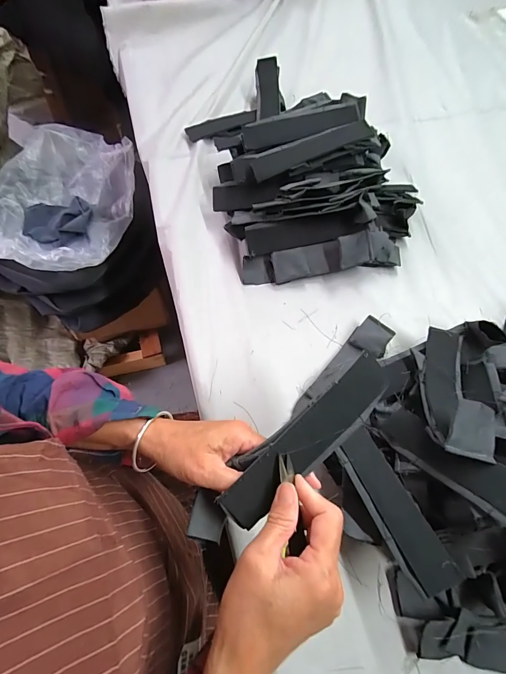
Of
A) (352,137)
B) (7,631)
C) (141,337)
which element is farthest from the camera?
(141,337)

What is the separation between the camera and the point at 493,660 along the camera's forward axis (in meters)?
0.300

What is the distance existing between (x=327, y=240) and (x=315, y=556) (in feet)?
1.393

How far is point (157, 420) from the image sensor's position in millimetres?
281

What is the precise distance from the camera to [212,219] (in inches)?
22.50

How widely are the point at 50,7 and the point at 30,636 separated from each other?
1430 millimetres

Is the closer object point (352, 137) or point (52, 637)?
point (52, 637)

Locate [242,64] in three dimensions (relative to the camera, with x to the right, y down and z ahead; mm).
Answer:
(-24, -578, 768)

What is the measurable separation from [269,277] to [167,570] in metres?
0.397

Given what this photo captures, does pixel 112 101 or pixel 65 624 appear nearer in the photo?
pixel 65 624

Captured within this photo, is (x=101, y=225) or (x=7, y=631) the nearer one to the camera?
(x=7, y=631)

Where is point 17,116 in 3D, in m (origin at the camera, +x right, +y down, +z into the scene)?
(-1.074, -0.986, 1.596)

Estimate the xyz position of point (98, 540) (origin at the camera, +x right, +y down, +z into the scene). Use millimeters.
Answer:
(-96, 128, 193)

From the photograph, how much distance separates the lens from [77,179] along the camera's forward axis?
3.008ft

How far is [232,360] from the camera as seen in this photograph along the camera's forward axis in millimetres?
458

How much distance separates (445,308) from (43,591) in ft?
1.818

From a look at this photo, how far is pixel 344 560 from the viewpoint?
34.6 centimetres

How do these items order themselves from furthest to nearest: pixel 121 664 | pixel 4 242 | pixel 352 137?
1. pixel 4 242
2. pixel 352 137
3. pixel 121 664

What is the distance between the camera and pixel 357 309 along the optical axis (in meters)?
0.497

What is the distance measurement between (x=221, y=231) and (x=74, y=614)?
1.652 ft

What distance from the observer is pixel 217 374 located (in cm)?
44.9

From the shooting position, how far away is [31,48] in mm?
1154
